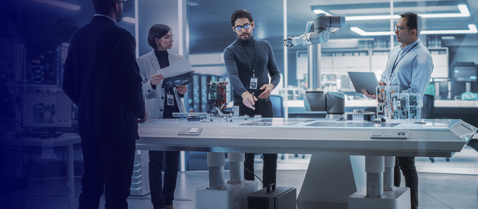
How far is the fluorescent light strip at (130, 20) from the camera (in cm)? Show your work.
Endpoints: (122, 18), (137, 21)
Actual size ~ 17.7 cm
Apparent size = sqrt((137 - 122)**2 + (21 - 18)**2) = 15 px
Focal length ~ 370 px
Distance = focal length * actual size / apparent size = 370 * 17.7 / 15 = 436.6 cm
